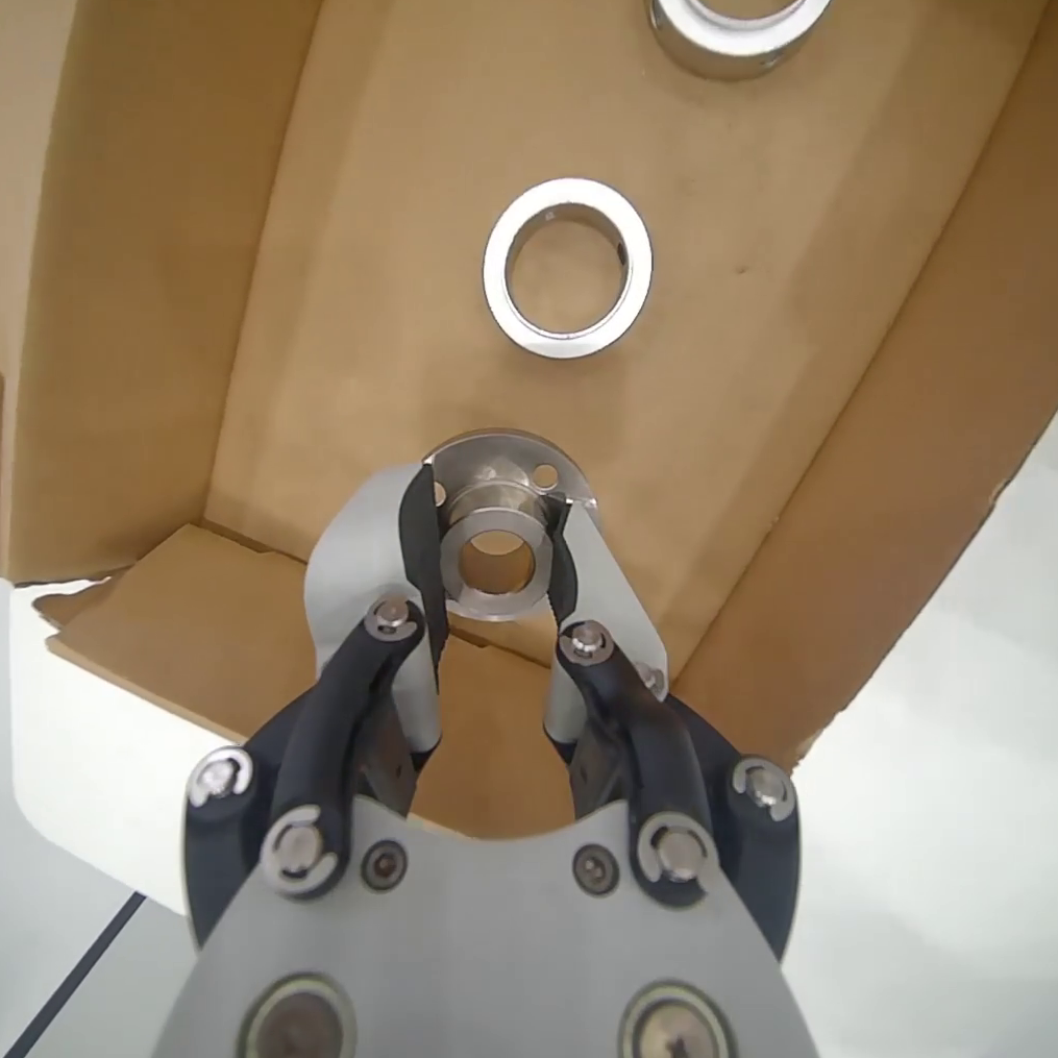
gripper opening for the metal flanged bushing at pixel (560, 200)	1.9 in
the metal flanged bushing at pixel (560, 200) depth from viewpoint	5.4 in
